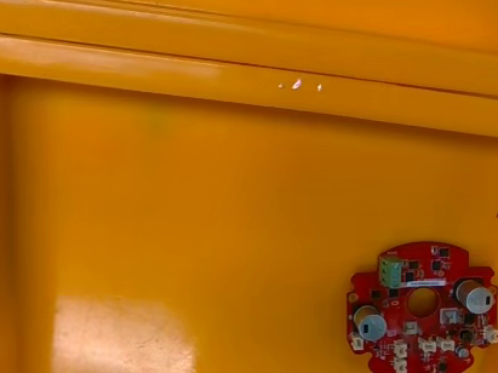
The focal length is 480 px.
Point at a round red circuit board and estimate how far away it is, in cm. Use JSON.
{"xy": [422, 316], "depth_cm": 29.0}
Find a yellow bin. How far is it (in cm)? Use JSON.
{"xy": [184, 119], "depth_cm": 25.9}
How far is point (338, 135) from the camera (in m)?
0.262
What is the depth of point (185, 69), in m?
0.189
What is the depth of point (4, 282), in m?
0.280
